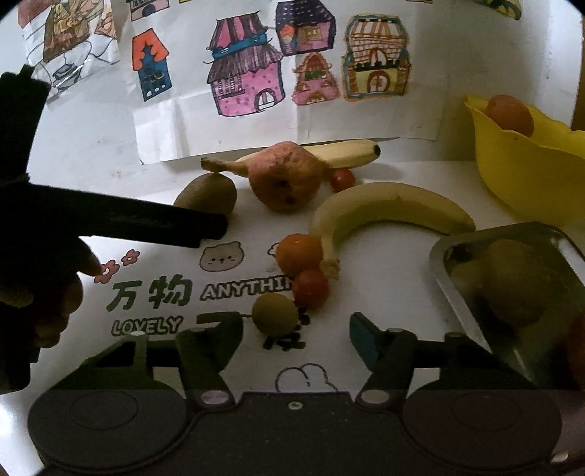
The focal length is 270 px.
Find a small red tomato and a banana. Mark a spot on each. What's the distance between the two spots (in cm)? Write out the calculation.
Small red tomato: at (309, 285), depth ≈ 17.6 cm
Banana: at (358, 205), depth ≈ 21.9 cm
Gap in the image plane ≈ 7.3 cm
Depth gap = 21.9 − 17.6 = 4.3 cm
Straight-line distance = √(gap in the image plane² + depth gap²) = √(7.3² + 4.3²) = 8.5 cm
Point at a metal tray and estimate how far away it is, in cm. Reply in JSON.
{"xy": [516, 351], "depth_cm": 13.5}
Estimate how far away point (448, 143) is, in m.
0.307
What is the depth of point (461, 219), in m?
0.204
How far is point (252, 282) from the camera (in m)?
0.206
